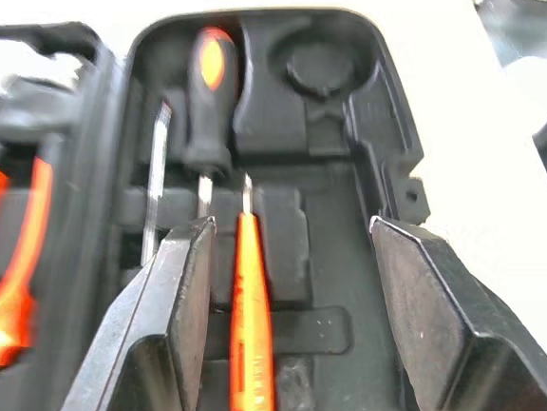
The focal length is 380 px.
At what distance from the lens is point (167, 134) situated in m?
0.194

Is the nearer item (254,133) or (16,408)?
(16,408)

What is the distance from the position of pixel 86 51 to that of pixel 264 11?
4.08 inches

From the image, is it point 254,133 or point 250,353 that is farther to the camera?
point 254,133

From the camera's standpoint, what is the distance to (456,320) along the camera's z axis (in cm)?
6.6

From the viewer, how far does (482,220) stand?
198 mm

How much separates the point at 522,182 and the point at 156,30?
0.220 metres

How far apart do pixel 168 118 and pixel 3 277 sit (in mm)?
108

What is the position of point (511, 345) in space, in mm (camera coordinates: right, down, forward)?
(40, 24, 64)

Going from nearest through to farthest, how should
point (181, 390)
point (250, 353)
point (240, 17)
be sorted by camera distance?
point (181, 390), point (250, 353), point (240, 17)

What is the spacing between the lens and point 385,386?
0.506 ft

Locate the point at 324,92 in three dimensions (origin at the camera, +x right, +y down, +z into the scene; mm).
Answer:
(27, -61, 203)

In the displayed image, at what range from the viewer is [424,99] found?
0.758 ft

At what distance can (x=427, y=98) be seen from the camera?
0.759 feet

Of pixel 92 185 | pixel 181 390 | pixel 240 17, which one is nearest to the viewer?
pixel 181 390

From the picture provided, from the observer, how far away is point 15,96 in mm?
197

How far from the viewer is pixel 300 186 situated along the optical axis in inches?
7.60

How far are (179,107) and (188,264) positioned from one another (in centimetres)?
13.5

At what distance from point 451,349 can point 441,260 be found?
1.8 cm

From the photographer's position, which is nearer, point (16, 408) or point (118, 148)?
point (16, 408)

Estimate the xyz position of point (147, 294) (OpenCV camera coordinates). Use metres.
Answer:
(-0.025, 0.017, 0.073)

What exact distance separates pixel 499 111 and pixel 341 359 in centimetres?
17.6

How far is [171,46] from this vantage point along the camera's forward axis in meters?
0.216
